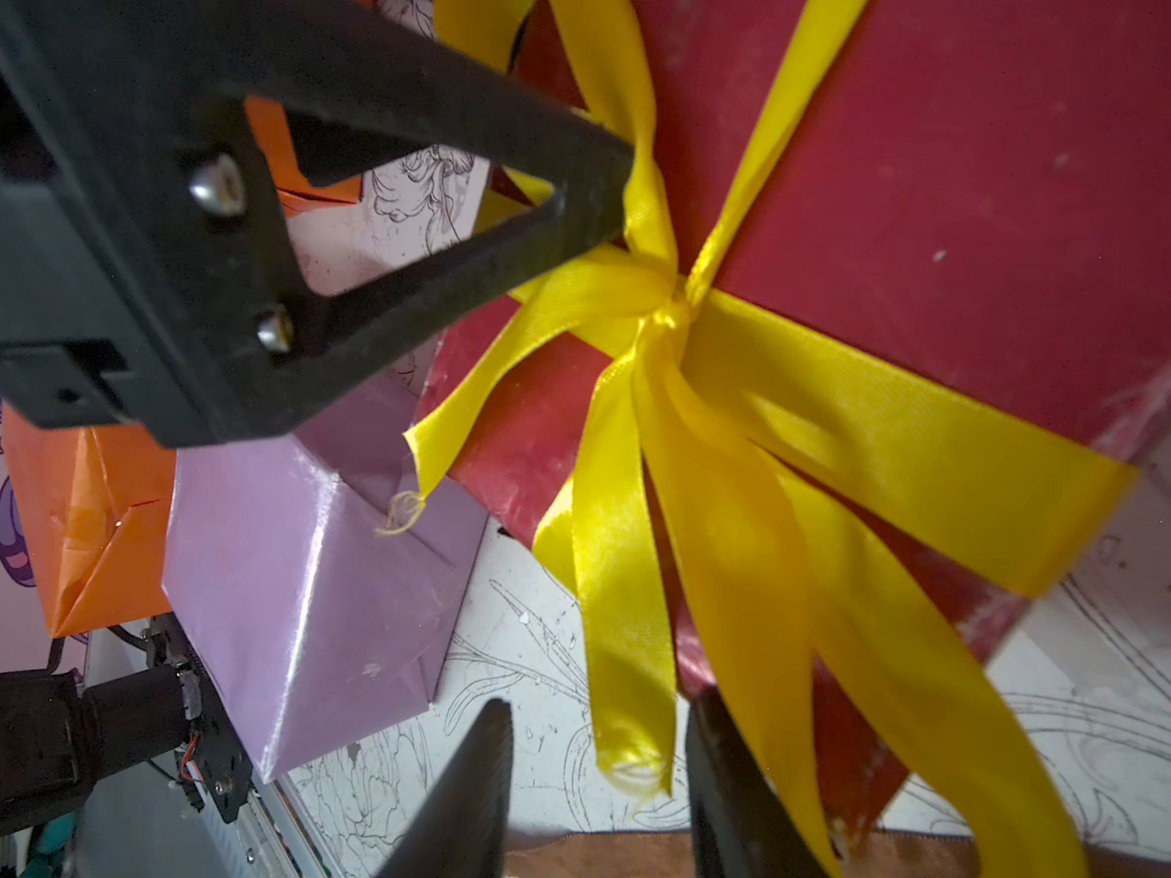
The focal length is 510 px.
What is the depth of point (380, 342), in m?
0.088
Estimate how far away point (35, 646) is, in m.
0.597
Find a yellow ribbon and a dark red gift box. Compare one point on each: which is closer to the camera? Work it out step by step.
Yellow ribbon: pixel (732, 401), depth ≈ 8.9 cm
Dark red gift box: pixel (1041, 204), depth ≈ 6.5 cm
Comparison: 6.5 < 8.9
Answer: dark red gift box
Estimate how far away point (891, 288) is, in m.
0.075
